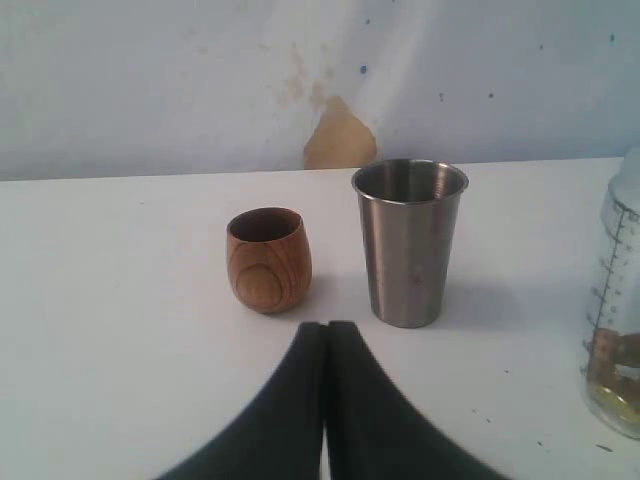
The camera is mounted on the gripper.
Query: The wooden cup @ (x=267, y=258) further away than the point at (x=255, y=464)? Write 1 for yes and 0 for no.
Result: 1
